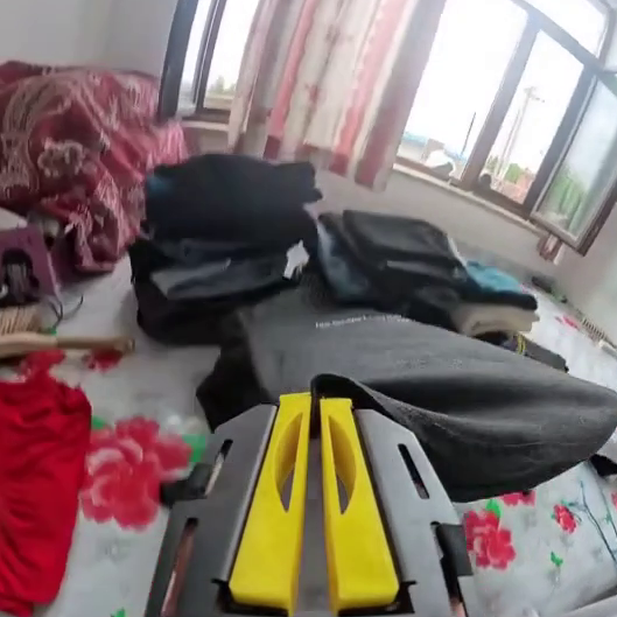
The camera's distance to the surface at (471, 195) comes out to 2000 mm.
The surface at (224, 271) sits 722 mm from the camera.
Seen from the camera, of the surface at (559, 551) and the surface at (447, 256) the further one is the surface at (447, 256).
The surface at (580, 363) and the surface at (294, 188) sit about 1544 mm from each other.
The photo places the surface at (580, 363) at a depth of 1272 mm.
